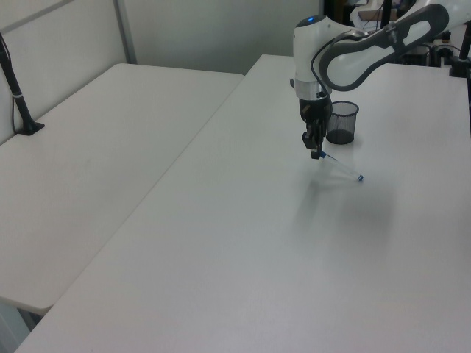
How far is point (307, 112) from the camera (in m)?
1.093
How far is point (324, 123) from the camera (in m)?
1.139
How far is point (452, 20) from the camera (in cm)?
84.6
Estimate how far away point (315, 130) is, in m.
1.115
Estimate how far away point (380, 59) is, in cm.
89.1
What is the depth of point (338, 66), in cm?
90.8
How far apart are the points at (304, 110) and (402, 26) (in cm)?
31.1
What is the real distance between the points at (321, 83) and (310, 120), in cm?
10.0
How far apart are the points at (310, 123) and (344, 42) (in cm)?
23.3
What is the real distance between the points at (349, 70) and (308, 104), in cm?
19.2
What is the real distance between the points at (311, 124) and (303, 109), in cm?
4.3
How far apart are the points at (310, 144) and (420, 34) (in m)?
0.367
